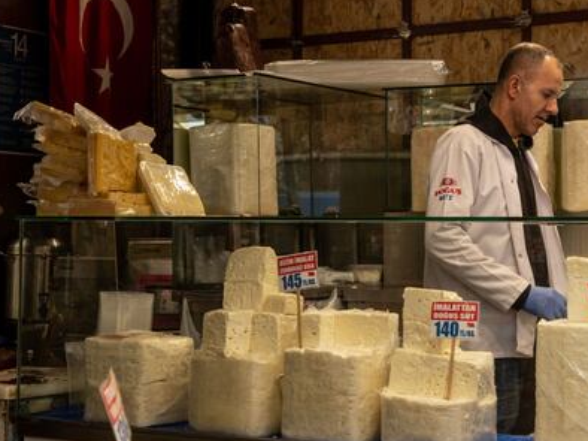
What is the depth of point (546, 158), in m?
5.41
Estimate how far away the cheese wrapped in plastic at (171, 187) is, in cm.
414.5
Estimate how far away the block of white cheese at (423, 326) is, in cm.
326.4
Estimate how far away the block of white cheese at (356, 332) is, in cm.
337.5
